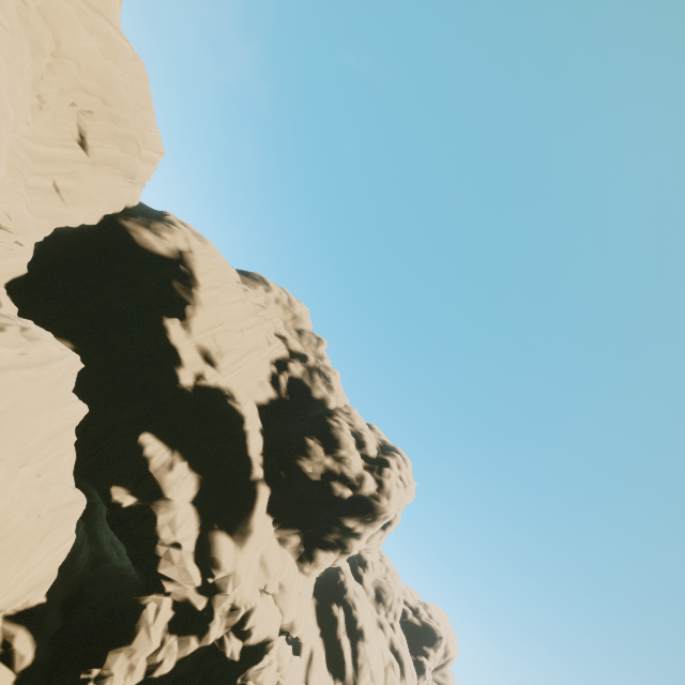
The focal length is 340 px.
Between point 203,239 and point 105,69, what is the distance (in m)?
13.6

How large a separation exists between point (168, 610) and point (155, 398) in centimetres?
1265

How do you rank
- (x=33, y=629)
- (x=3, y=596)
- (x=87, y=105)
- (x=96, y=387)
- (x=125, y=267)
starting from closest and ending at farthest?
(x=3, y=596)
(x=33, y=629)
(x=87, y=105)
(x=96, y=387)
(x=125, y=267)

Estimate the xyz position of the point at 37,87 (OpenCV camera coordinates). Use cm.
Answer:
(-1407, -1179, 1582)

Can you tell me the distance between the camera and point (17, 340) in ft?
37.5

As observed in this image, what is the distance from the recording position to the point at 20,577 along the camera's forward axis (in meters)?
13.8

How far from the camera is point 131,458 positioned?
72.0 feet

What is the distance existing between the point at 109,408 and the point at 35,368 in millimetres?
12891

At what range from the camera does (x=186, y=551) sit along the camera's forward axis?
2028 centimetres

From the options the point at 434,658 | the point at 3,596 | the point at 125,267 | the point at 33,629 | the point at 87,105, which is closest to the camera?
the point at 3,596

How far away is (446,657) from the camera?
221 ft

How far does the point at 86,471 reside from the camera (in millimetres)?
20266

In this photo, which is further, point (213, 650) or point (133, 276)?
point (133, 276)

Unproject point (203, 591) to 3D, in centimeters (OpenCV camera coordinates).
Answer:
(-798, 1433, 1972)

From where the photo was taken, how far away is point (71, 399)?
16172 mm

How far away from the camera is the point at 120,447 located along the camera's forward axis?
22.3 metres

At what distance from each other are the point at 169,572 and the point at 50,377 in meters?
13.0

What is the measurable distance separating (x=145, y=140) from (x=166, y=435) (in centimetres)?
2173

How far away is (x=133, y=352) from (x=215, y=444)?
29.4 ft

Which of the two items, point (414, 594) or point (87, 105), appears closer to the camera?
point (87, 105)

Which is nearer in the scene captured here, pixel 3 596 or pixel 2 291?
pixel 3 596

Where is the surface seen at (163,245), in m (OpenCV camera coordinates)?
(-13.85, -7.49, 26.47)

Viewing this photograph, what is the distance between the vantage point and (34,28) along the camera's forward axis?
13664 mm
